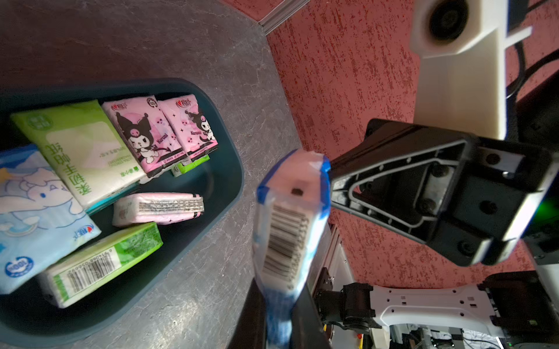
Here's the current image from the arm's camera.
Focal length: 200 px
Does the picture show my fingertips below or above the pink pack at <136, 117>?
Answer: Below
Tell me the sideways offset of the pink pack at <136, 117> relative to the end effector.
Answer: Left 139 millimeters
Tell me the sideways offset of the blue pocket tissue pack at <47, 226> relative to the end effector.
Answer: Left 153 millimeters
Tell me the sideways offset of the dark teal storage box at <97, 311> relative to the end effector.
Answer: Left 135 millimeters
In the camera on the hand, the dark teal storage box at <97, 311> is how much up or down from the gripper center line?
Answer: Down 66 millimeters
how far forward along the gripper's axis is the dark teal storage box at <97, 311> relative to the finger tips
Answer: 25 millimeters
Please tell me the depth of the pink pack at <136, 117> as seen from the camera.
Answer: 194 millimeters
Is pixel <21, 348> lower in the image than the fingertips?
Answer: Yes
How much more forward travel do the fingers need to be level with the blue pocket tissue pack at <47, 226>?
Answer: 39 millimeters
